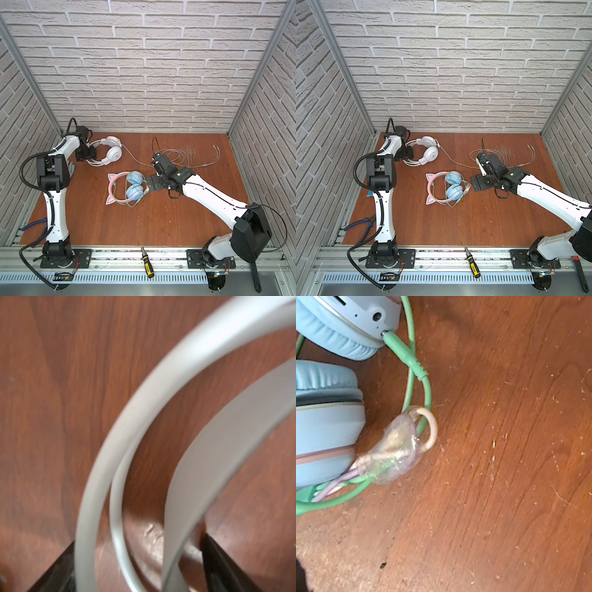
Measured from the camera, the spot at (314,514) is 26.7 centimeters away.
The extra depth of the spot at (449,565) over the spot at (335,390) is 5.4 centimeters.
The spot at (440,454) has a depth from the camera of 25.2 centimeters.
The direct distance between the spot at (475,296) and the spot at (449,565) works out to 15.8 centimeters.
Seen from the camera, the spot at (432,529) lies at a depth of 25.6 centimeters.
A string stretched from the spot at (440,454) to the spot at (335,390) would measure 7.9 centimeters.
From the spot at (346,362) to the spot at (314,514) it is 9.0 centimeters.
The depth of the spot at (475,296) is 24.2 centimeters.
